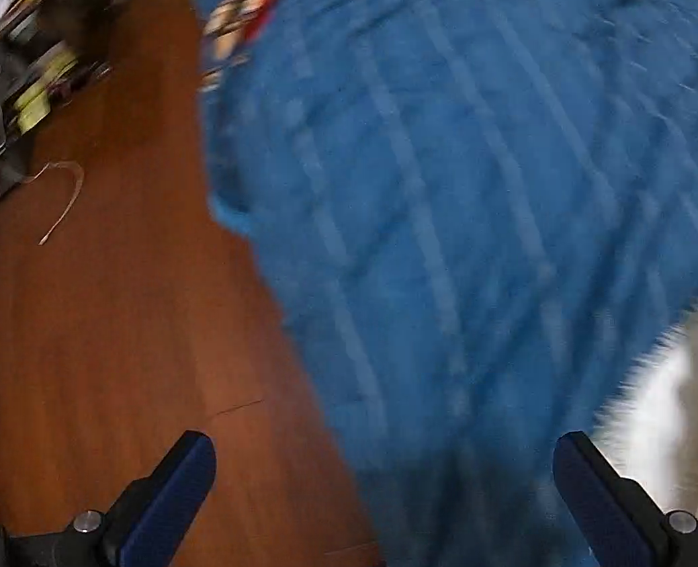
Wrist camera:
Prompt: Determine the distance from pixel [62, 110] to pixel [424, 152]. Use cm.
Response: 169.7 cm

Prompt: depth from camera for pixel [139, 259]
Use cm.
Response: 97.5 cm

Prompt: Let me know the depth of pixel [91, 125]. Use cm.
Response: 117.3 cm

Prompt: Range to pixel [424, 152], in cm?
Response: 26.5 cm

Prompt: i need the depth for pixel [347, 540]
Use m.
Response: 0.728 m

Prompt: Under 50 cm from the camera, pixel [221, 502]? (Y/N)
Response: N

